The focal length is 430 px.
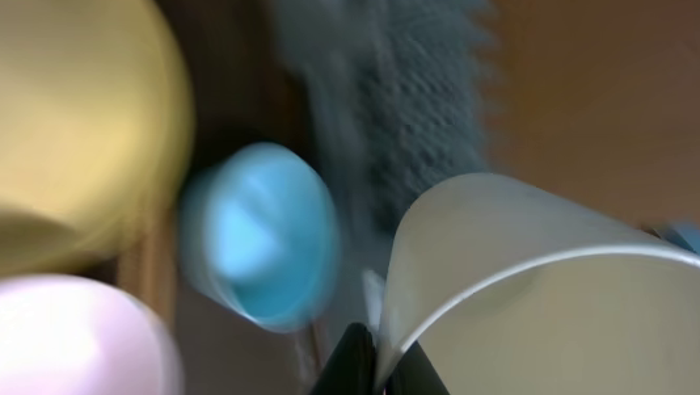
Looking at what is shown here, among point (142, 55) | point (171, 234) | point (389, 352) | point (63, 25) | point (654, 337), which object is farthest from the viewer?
point (171, 234)

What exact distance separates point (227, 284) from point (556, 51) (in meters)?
0.722

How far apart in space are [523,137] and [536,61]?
0.143 m

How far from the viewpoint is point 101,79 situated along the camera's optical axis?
246 mm

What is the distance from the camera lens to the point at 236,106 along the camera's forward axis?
1.098 ft

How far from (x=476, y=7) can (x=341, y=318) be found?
589 millimetres

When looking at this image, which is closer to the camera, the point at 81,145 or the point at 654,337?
the point at 654,337

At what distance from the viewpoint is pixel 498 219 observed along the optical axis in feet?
0.323

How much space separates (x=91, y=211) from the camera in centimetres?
23.2

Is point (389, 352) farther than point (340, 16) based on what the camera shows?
No

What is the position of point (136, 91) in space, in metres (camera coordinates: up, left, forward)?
(0.063, 0.126, 0.256)

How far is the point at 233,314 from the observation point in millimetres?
323

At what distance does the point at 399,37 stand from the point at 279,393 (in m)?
0.430

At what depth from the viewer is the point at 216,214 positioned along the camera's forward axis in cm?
25.6

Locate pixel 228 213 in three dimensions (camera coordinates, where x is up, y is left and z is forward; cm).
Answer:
(-1.2, 8.9, 31.9)

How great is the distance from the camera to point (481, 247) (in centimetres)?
8.8

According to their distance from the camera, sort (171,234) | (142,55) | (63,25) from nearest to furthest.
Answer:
(63,25), (142,55), (171,234)

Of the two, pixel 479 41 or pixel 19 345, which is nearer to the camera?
pixel 19 345

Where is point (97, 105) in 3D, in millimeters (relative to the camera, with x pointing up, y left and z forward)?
(52, 141, 244)

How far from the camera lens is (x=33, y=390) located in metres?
0.208

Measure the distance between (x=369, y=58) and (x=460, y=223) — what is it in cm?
26.0

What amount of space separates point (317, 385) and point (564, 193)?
0.846 meters

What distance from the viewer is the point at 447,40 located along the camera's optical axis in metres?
0.645
